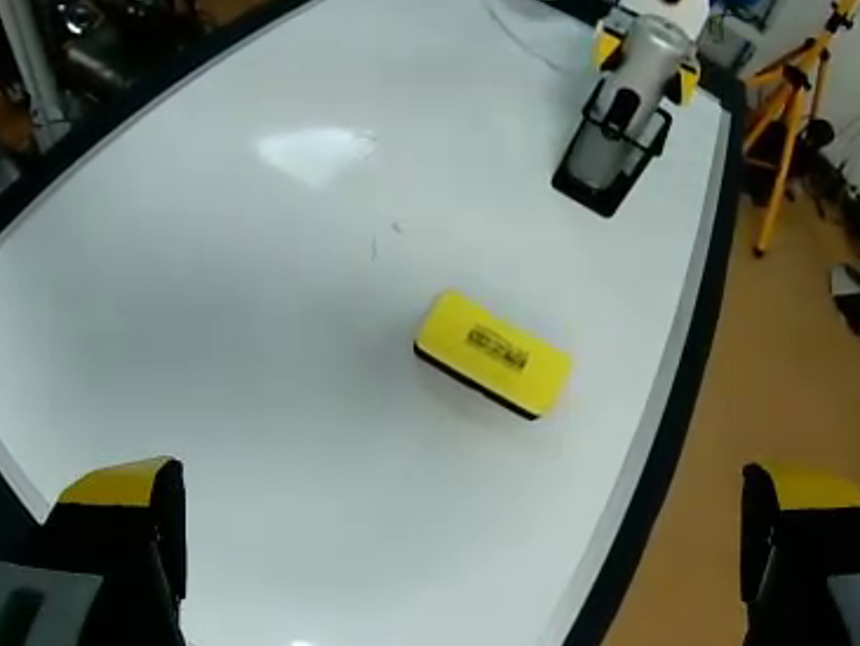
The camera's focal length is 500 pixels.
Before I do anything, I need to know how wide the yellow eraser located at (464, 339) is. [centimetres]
5.2
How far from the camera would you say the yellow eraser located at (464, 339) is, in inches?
13.7
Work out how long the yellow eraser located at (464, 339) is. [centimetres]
10.9
